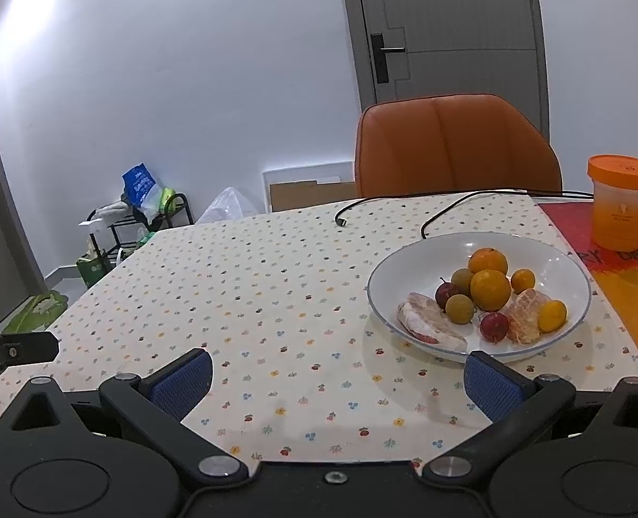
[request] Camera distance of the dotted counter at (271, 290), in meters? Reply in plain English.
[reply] Estimated at 0.47 metres.
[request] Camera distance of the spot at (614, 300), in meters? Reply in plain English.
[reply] Estimated at 0.32 metres.
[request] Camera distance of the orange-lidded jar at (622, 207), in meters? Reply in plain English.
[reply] Estimated at 0.37 metres.
